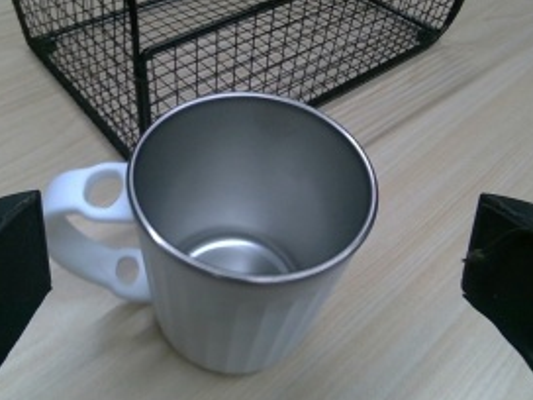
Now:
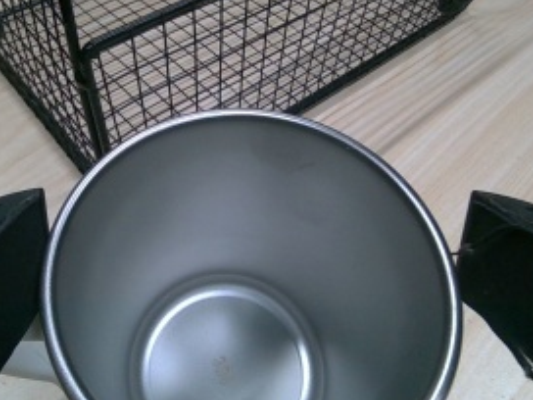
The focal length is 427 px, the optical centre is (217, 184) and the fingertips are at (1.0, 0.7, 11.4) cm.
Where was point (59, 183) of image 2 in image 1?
[104, 162]
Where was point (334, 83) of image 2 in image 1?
[324, 95]
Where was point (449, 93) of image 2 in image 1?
[420, 106]
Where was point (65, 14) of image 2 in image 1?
[133, 25]
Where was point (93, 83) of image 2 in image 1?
[145, 78]
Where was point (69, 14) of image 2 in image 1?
[135, 25]
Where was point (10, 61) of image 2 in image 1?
[64, 70]
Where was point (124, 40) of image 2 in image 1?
[169, 50]
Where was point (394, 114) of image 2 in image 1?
[373, 121]
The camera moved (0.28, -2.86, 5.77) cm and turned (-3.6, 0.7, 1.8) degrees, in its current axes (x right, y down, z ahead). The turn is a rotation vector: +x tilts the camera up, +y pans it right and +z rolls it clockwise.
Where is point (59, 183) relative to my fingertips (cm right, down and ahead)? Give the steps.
Same point in image 1: (104, 162)
Lens distortion: small
Without the rotation = (104, 162) rotated by (3.6, -0.7, -1.8) degrees = (97, 139)
Parallax in y = 139 - 183 = -44 px
Pixels from centre = 139 - 184 = -45 px
Depth = (focal length * move down - pixels from centre * move ahead) / parallax = (427 * (-2.86) - (-45) * 5.77) / (-44) = (-1221.22 - (-259.65)) / (-44) = -961.57 / (-44) = 21.9 cm
Right of the camera = (x - centre x) * depth / focal length = (59 - 217) * 21.9 / 427 = -8.1 cm
Down from the camera = (y - centre y) * depth / focal length = (183 - 184) * 21.9 / 427 = -0.1 cm
Offset = (right, down, depth) - fingertips = (-8.1, -0.1, 21.9) - (1.0, 0.7, 11.4) = (-9.1, -0.8, 10.5) cm
Between the fingers? no
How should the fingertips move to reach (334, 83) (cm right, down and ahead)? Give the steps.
Same point in image 1: (324, 95)
Lens distortion: small
Without the rotation = (324, 95) rotated by (3.6, -0.7, -1.8) degrees = (317, 64)
Parallax in y = 64 - 83 = -19 px
Pixels from centre = 64 - 184 = -120 px
Depth = (focal length * move down - pixels from centre * move ahead) / parallax = (427 * (-2.86) - (-120) * 5.77) / (-19) = (-1221.22 - (-692.4)) / (-19) = -528.82 / (-19) = 27.8 cm
Right of the camera = (x - centre x) * depth / focal length = (334 - 217) * 27.8 / 427 = 7.6 cm
Down from the camera = (y - centre y) * depth / focal length = (83 - 184) * 27.8 / 427 = -6.6 cm
Offset = (right, down, depth) - fingertips = (7.6, -6.6, 27.8) - (1.0, 0.7, 11.4) = (6.6, -7.3, 16.4) cm
Between the fingers? no
